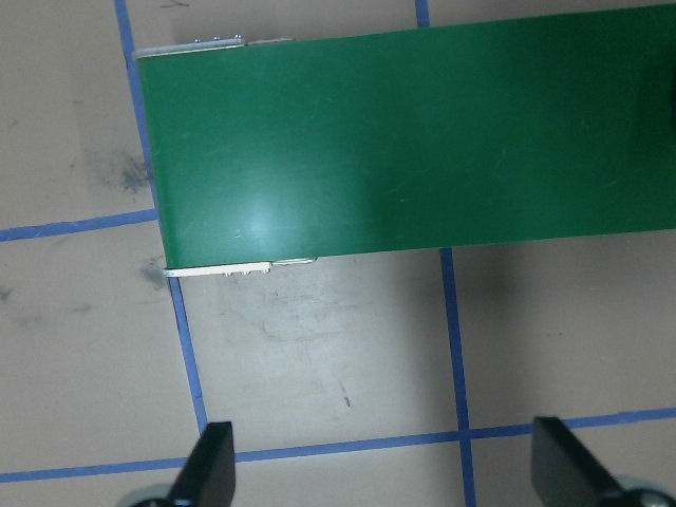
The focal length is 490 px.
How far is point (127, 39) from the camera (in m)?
0.407
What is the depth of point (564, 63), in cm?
33.5
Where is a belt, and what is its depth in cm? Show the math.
Pixel: (423, 137)
Edges: (406, 31), (427, 248)
Size in pixels = sqrt((427 - 406)^2 + (248 - 31)^2) = 218 px
Physical size ≈ 15.0 cm
Depth = focal length * physical size / size in pixels = 490 * 15.0 / 218 = 33.7 cm
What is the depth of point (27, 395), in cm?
46.4
